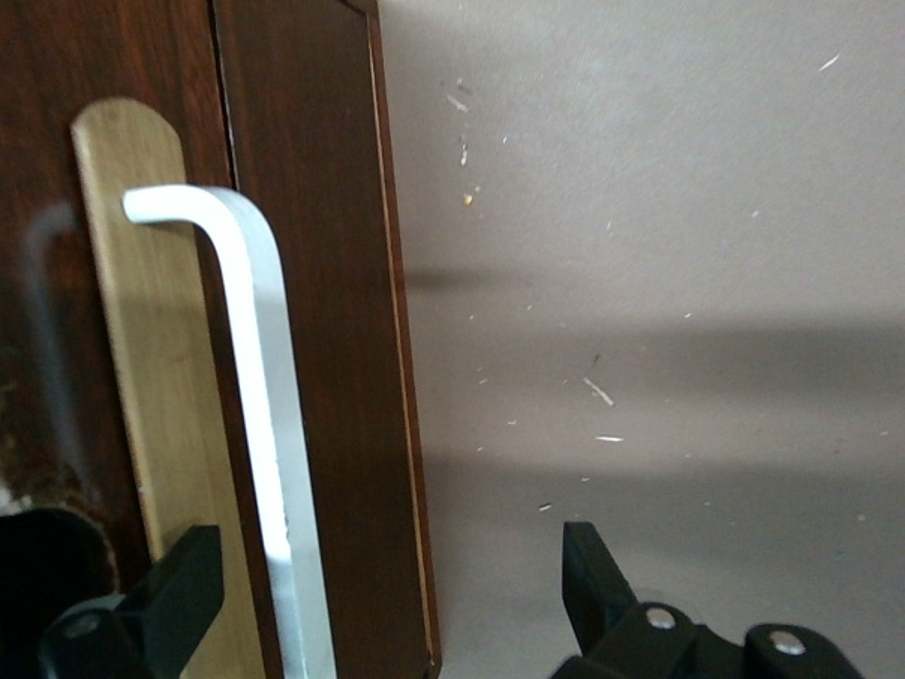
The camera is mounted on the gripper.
[request] Shift needed to aim at the white handle seen at (240, 236), excluding any forward motion, in mm?
[reply] 31 mm left and 85 mm up
[request] Give me the range from the camera to the white handle seen at (240, 236). (in mm)
[reply] About 125 mm
